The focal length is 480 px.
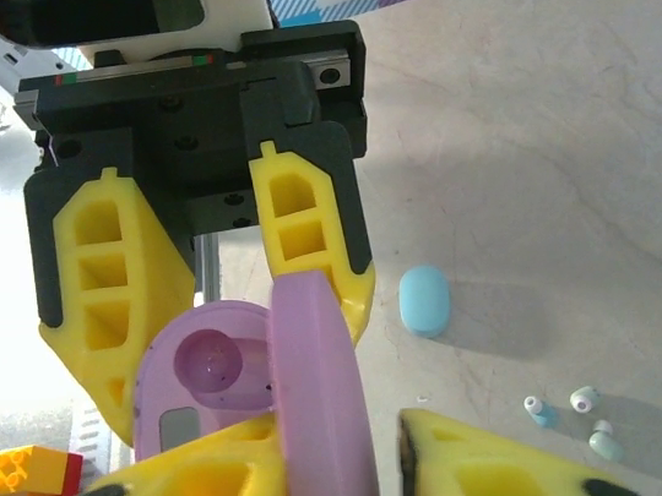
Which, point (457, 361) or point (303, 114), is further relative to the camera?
point (457, 361)

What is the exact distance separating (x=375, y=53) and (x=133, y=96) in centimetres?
53.2

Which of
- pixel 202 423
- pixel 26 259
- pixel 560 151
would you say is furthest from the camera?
pixel 26 259

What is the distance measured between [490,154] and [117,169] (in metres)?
0.432

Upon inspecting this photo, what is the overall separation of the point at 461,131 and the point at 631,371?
11.04 inches

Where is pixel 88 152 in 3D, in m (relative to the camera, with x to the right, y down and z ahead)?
(-0.058, -0.023, 0.117)

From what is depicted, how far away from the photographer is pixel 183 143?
0.140m

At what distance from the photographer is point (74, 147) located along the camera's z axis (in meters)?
0.119

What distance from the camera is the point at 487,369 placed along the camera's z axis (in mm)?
377

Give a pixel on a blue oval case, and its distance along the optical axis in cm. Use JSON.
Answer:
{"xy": [423, 300], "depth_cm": 39.1}

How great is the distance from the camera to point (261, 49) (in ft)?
0.450

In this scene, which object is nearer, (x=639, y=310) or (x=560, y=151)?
(x=639, y=310)

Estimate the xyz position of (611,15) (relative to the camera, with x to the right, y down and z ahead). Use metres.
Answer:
(0.324, -0.270, 0.545)

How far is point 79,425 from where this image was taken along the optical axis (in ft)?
1.431

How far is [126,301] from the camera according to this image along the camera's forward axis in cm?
11.0

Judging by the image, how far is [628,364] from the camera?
355 mm

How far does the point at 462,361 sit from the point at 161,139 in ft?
1.042

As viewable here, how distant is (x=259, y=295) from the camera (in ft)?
1.514
